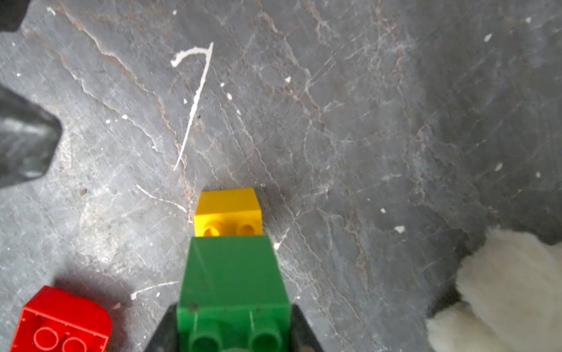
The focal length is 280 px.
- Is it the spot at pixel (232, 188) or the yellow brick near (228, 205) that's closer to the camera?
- the yellow brick near (228, 205)
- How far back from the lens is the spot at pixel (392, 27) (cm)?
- about 16.2 cm
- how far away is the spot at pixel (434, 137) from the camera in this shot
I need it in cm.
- about 18.2 cm
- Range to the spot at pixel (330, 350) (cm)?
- about 20.3 cm
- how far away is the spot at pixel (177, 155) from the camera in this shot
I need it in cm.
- about 15.4 cm
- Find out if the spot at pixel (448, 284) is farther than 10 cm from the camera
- yes
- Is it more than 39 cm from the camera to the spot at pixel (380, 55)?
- no
